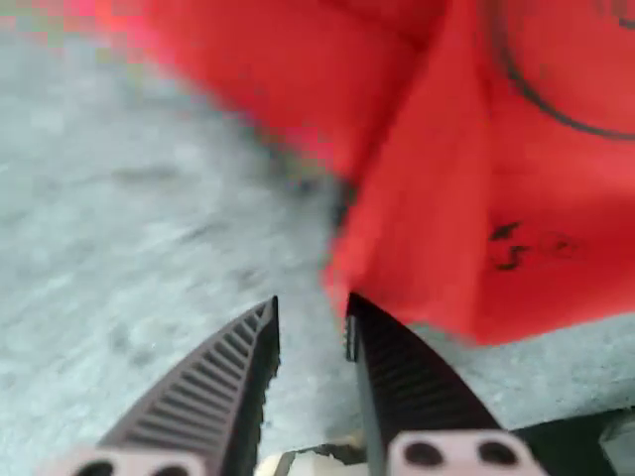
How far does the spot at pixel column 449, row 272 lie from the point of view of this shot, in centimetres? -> Roughly 15.3 centimetres.
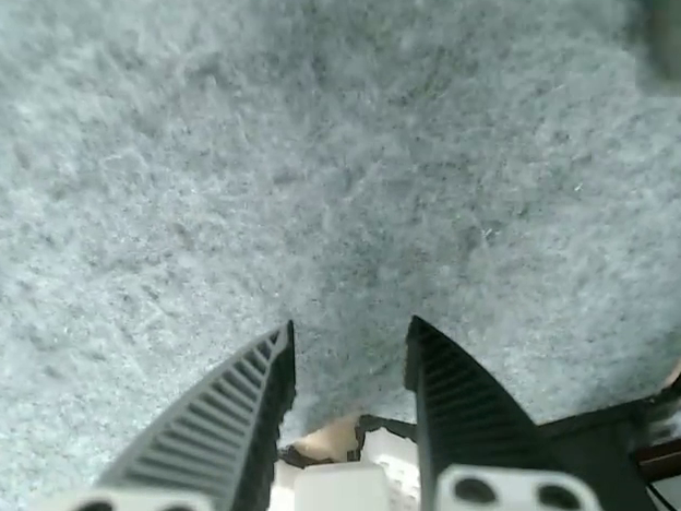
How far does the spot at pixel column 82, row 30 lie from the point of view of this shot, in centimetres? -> Roughly 13.4 centimetres.
